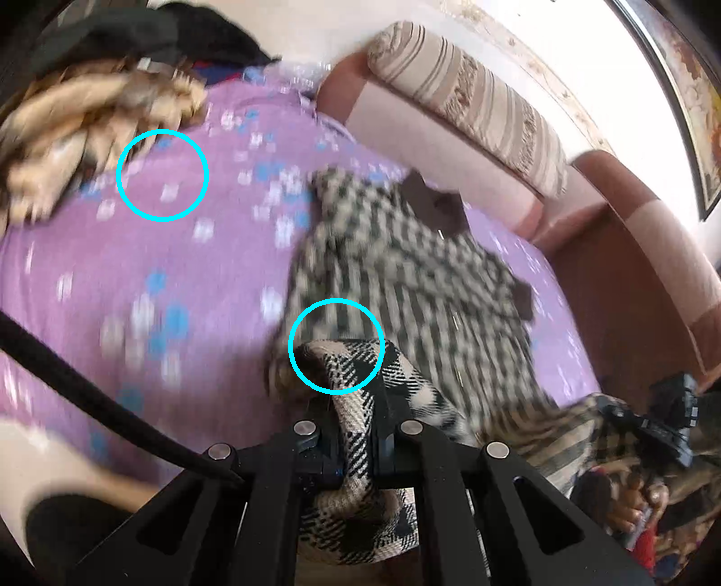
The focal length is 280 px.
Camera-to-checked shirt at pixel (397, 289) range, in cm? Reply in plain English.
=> The checked shirt at pixel (397, 289) is at a depth of 32.5 centimeters.
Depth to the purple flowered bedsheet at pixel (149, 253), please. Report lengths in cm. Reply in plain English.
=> The range from the camera to the purple flowered bedsheet at pixel (149, 253) is 20.6 centimeters.
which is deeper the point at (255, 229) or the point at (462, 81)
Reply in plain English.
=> Between the point at (462, 81) and the point at (255, 229), the one that lies farther from the camera is the point at (462, 81).
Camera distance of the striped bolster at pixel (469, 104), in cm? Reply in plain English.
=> The estimated depth of the striped bolster at pixel (469, 104) from the camera is 55.5 centimeters.
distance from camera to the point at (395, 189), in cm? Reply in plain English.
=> The range from the camera to the point at (395, 189) is 47.6 centimeters.
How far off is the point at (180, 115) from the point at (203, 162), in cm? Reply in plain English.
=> The segment joining the point at (203, 162) and the point at (180, 115) has a length of 12.0 centimeters.
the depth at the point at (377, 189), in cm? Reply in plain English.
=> The point at (377, 189) sits 41.5 centimeters from the camera.
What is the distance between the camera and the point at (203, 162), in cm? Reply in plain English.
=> From the lens, the point at (203, 162) is about 31.0 centimeters away.
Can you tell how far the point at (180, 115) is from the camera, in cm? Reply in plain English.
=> The scene depth at the point at (180, 115) is 29.7 centimeters.
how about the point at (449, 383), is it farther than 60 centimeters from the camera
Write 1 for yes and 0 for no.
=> 0
